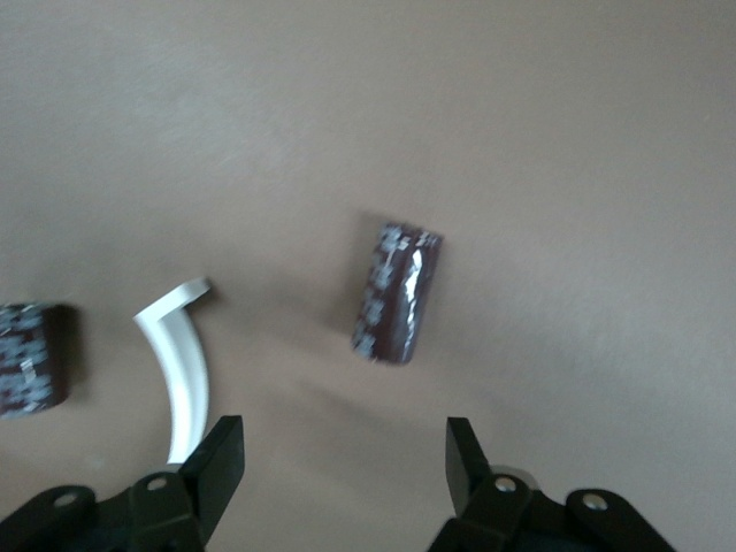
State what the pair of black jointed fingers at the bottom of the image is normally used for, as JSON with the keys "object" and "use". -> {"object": "gripper fingers", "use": "grasping and holding objects"}
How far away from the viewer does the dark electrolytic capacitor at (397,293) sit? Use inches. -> 7.7
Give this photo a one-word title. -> Parts
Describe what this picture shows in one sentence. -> Two dark brown cylinders with pale markings and a curved white piece lie on a plain beige-grey surface, with the two black fingers of a gripper at the bottom edge.
